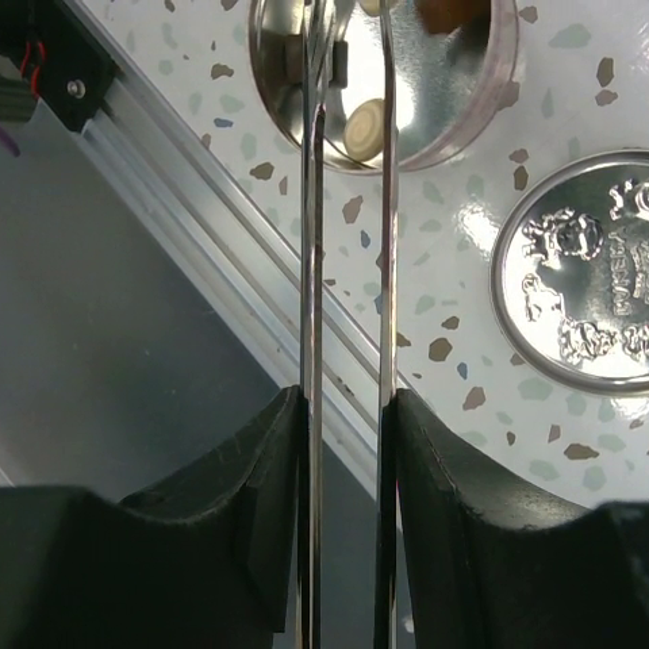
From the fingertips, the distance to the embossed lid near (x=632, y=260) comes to 22.2 centimetres.
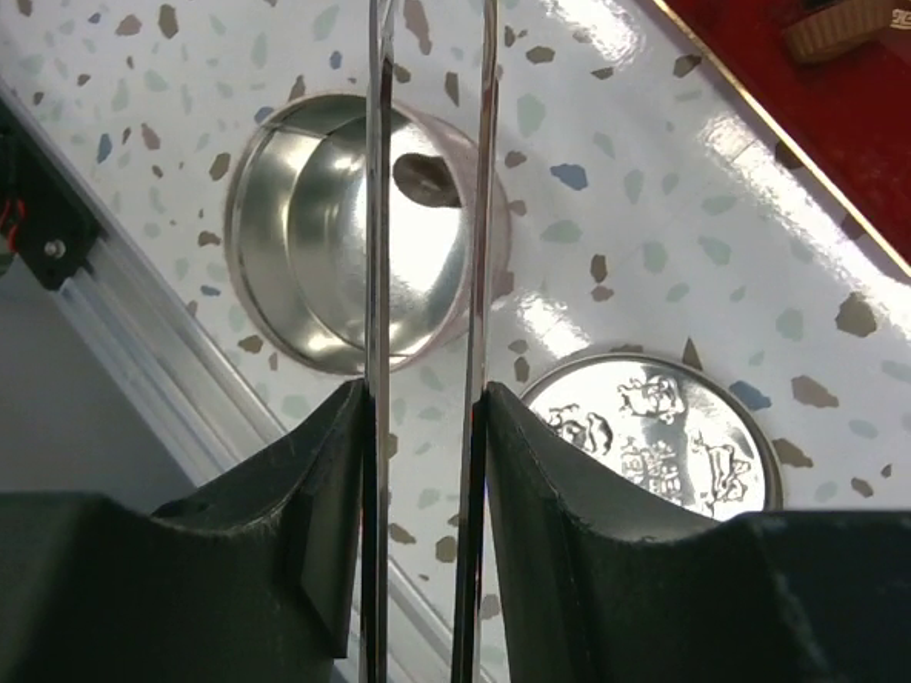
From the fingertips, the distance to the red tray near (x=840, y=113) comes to 22.7 centimetres.
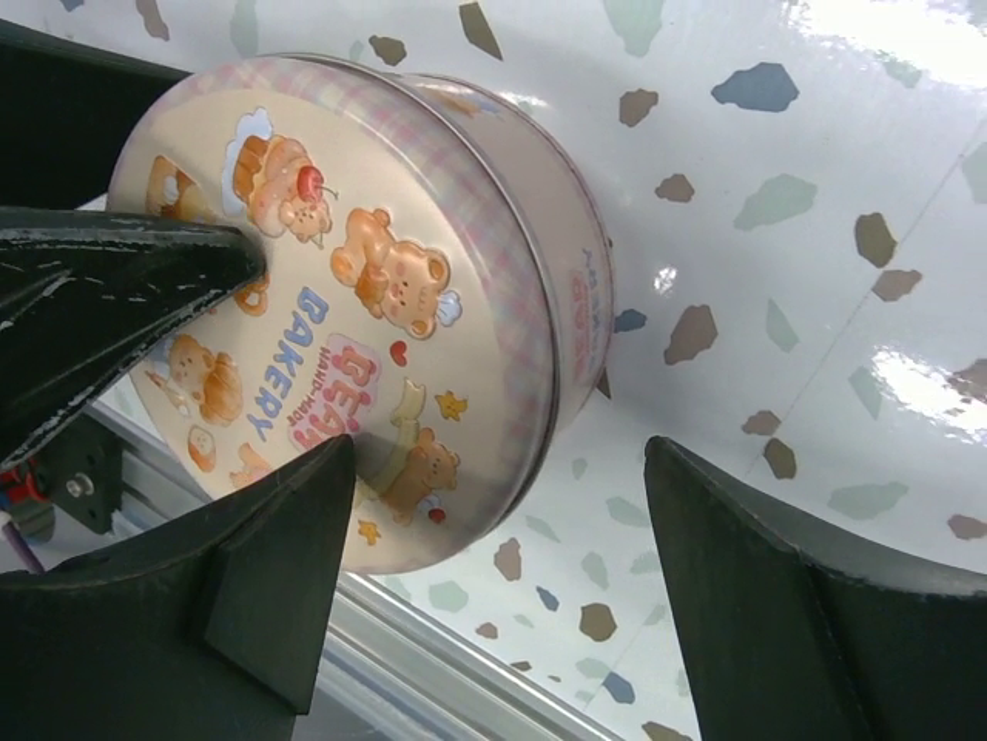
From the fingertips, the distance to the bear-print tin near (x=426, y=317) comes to 4.1 centimetres.
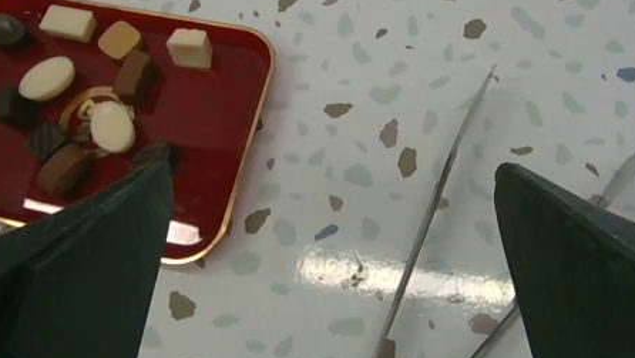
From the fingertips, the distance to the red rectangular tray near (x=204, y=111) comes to 26.2 centimetres.
